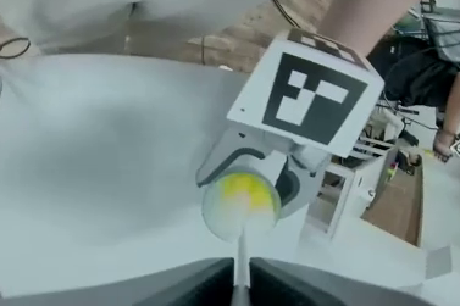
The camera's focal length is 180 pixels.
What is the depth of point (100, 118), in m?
0.195
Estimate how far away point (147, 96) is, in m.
0.222
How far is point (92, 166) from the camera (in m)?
0.204
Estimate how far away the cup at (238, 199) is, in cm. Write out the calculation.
Actual size ≈ 5.8 cm
Opposite edges: (230, 170), (246, 225)
Size in the image = √((246 - 230)² + (225 - 170)²) = 57 px
Distance = focal length · actual size / size in the image = 180 · 5.8 / 57 = 18.3 cm
